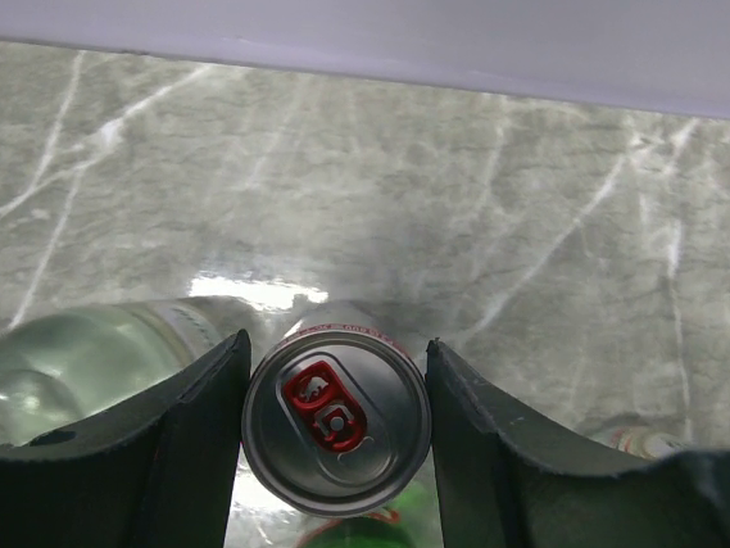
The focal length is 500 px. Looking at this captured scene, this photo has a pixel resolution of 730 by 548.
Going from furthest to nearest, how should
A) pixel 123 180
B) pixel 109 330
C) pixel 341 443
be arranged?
pixel 123 180 > pixel 109 330 > pixel 341 443

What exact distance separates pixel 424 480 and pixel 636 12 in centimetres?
27.9

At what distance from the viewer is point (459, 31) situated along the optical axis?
0.272 metres

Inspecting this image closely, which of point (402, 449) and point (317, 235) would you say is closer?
point (402, 449)

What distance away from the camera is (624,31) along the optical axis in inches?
10.86

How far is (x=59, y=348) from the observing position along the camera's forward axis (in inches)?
5.52

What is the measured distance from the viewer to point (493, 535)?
0.242 ft

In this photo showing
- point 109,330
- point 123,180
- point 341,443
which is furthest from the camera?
point 123,180

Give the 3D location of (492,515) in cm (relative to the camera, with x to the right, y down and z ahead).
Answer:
(1.9, 3.7, 7.5)

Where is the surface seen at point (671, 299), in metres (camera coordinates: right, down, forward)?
(0.169, 0.014, 0.275)

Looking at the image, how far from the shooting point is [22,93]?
263mm

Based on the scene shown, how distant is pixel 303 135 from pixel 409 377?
17.2cm

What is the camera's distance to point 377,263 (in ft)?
0.881

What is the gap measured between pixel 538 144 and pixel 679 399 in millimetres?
161

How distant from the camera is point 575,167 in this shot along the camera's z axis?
27.4cm

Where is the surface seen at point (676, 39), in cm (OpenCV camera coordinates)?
(17.0, -12.8, 27.7)

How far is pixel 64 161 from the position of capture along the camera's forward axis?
0.263m

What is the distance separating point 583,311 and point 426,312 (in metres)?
0.086

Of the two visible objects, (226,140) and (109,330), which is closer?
(109,330)

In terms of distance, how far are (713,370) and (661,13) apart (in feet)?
0.649

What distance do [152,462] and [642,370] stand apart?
27.2cm

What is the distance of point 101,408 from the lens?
0.137 meters

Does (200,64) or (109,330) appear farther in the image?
(200,64)
